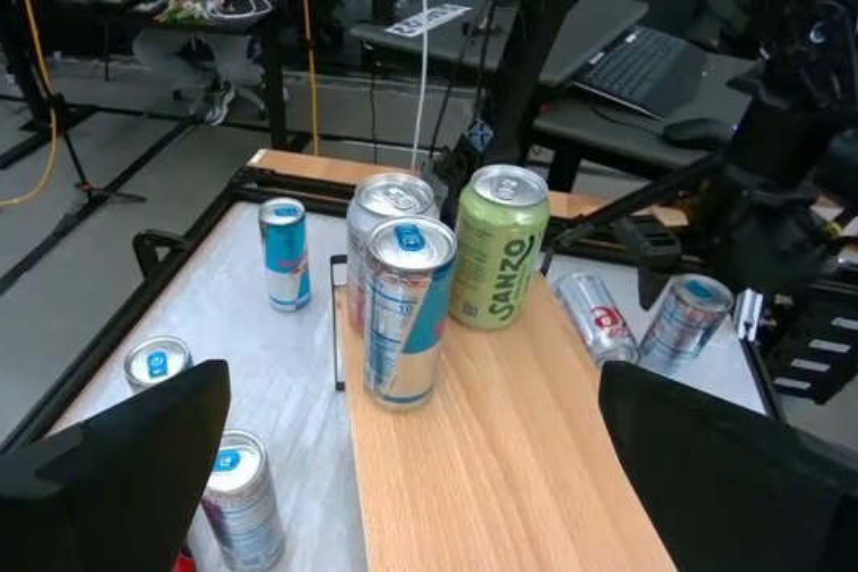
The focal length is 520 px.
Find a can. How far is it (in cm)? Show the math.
Location: (404, 310)
Edges: (364, 310), (445, 314)
Apparent size = sqrt((445 - 364)^2 + (314 - 310)^2) = 81 px
Physical size: about 5.0 cm
Depth = focal length * physical size / apparent size = 520 * 5.0 / 81 = 32.1 cm
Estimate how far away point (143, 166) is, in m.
2.57
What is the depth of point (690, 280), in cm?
50.2
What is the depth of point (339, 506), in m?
0.47
